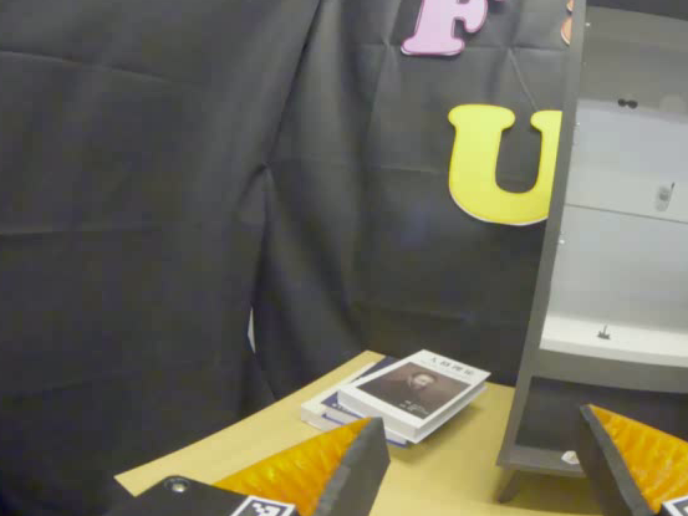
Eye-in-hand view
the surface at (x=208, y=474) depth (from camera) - 56.8 centimeters
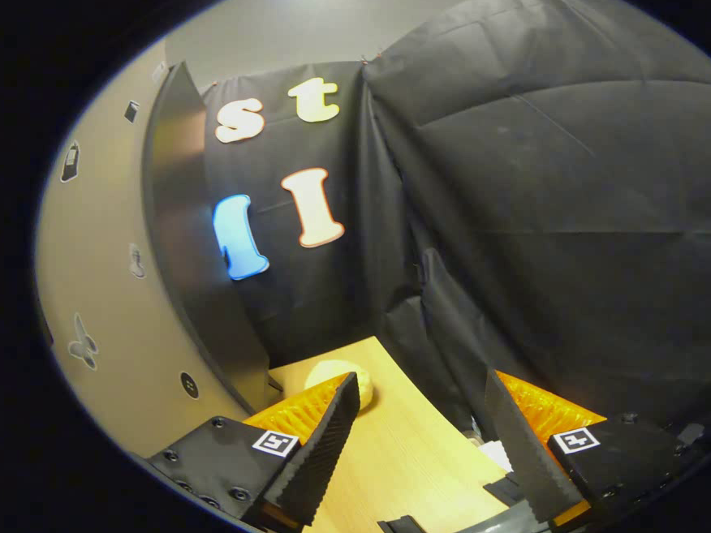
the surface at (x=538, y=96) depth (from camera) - 32.6 centimeters
